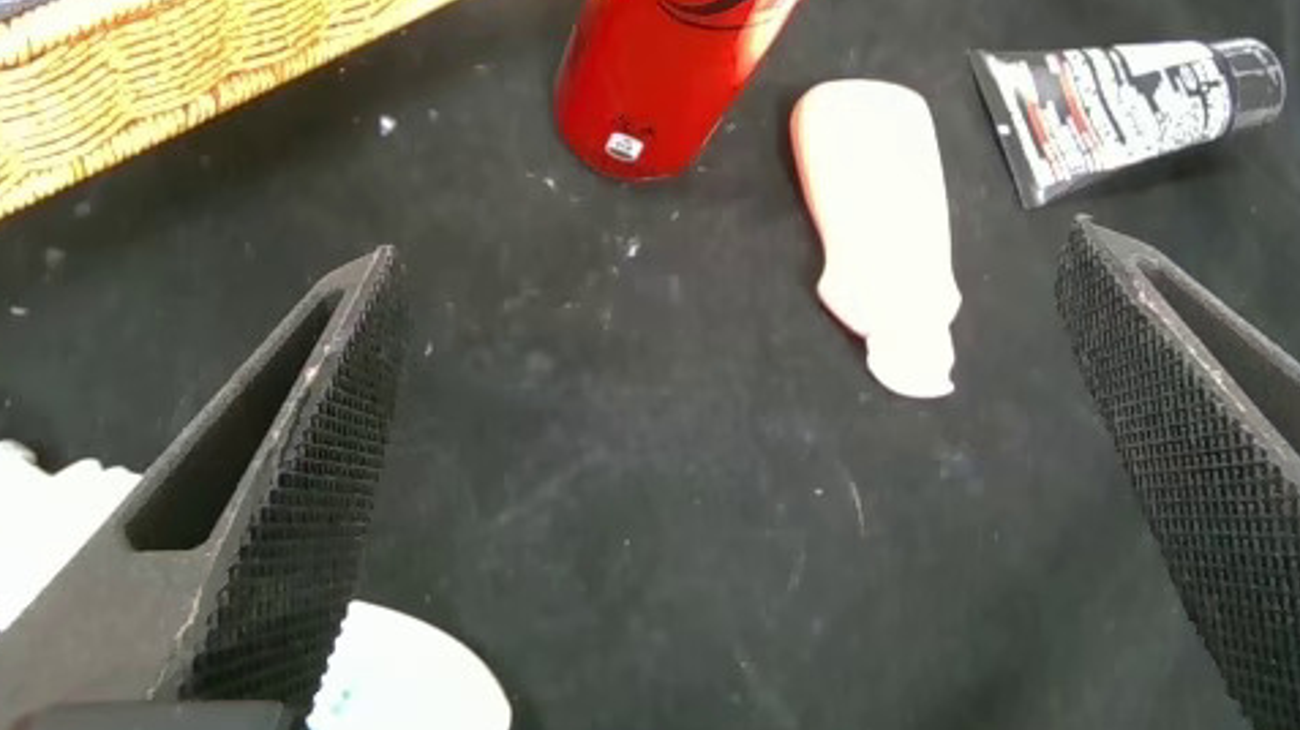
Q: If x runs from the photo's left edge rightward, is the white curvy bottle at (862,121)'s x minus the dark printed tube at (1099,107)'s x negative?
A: yes
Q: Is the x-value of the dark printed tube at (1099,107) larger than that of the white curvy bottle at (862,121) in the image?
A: yes
